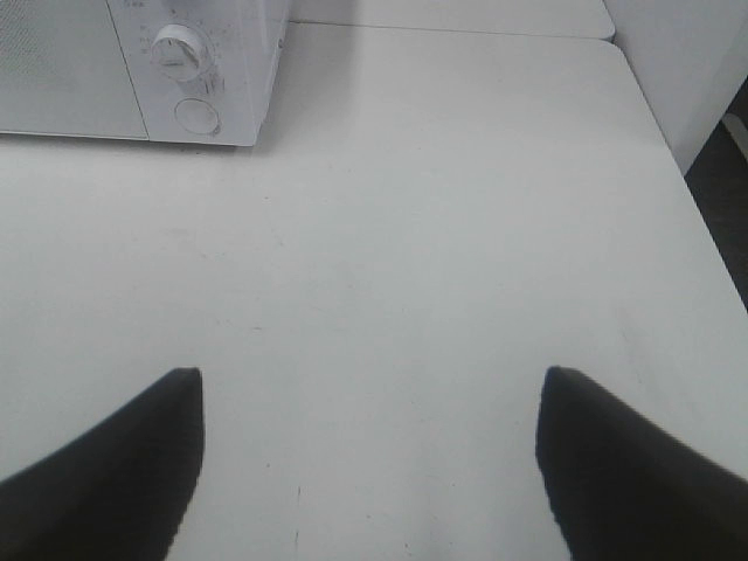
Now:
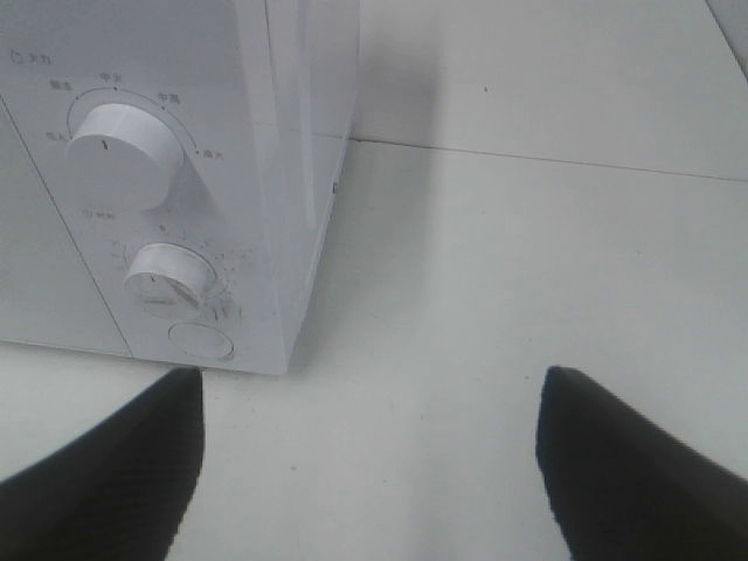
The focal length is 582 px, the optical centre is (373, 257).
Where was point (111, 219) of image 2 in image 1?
[140, 5]
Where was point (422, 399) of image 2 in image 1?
[351, 164]
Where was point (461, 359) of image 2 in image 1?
[377, 143]
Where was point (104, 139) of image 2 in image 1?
out of view
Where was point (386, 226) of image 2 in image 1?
[321, 73]
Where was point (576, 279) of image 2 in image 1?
[458, 98]
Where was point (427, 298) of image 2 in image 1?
[353, 113]
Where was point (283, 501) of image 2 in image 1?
[262, 216]
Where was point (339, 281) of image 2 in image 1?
[289, 105]
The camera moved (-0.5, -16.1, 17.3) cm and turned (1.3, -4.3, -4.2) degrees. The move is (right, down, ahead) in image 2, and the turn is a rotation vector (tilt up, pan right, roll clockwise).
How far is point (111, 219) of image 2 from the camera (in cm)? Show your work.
Match in image 1: (140, 5)
Lens distortion: small
With the camera's turn undone = (140, 5) rotated by (-1.3, 4.3, 4.2) degrees = (209, 12)
Parallax in y = 12 − 219 = -207 px
Pixels from centre = 12 − 257 = -245 px
Depth = (focal length × move down − pixels from centre × move ahead) / parallax = (582 × (-16.1) − (-245) × 17.3) / (-207) = (-9370.2 − (-4238.5)) / (-207) = -5131.7 / (-207) = 24.8 cm
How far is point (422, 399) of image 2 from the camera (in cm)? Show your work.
Match in image 1: (351, 164)
Lens distortion: small
With the camera's turn undone = (351, 164) rotated by (-1.3, 4.3, 4.2) degrees = (401, 178)
Parallax in y = 178 − 399 = -221 px
Pixels from centre = 178 − 257 = -79 px
Depth = (focal length × move down − pixels from centre × move ahead) / parallax = (582 × (-16.1) − (-79) × 17.3) / (-221) = (-9370.2 − (-1366.7)) / (-221) = -8003.5 / (-221) = 36.2 cm
